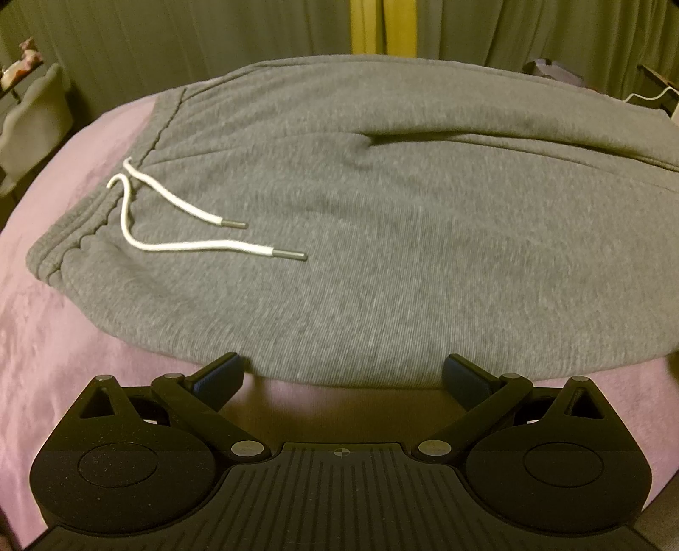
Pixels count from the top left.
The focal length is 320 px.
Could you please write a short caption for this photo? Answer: A robot gripper faces a grey drawstring garment laid out on a pink cover.
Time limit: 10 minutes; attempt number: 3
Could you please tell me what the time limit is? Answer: The time limit is 10 minutes.
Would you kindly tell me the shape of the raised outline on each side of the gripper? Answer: Oval
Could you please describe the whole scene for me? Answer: A grey garment with two white cords at its waistband is spread over a pink surface. A black two-fingered gripper reaches in from the bottom of the view. Behind it are grey-green curtains with a yellow strip, and part of a chair is visible on the left.
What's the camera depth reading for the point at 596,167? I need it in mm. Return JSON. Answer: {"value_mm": 218}
